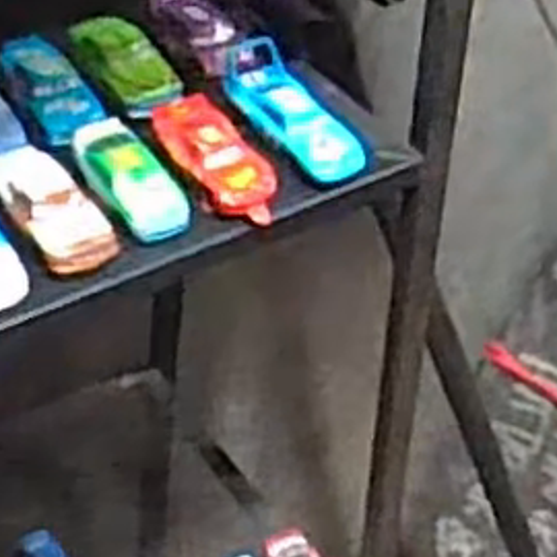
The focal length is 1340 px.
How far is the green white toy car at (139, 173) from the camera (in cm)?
67.4
